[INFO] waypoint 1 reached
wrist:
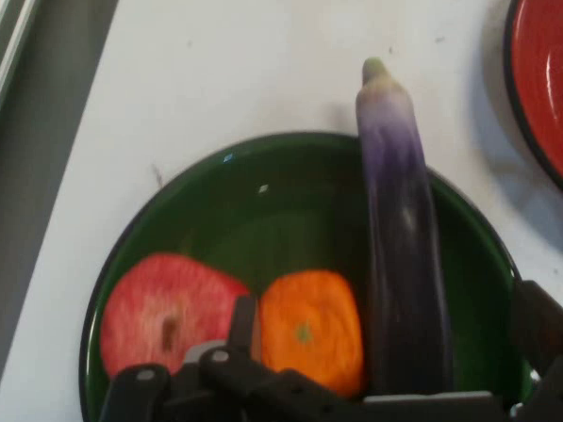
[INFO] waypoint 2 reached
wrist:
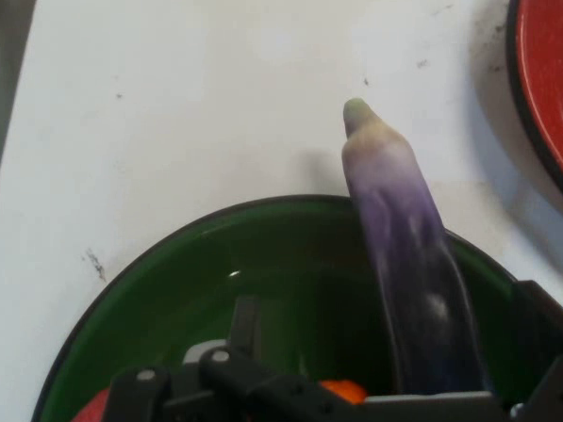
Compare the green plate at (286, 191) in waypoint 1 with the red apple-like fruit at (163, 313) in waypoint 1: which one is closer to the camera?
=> The red apple-like fruit
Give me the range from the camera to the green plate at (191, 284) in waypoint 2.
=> 26cm
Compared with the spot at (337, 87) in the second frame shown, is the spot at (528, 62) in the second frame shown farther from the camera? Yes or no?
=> No
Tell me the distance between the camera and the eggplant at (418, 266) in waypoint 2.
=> 18cm
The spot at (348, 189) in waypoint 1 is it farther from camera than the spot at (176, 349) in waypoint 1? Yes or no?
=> Yes
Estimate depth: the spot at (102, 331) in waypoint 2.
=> 25cm
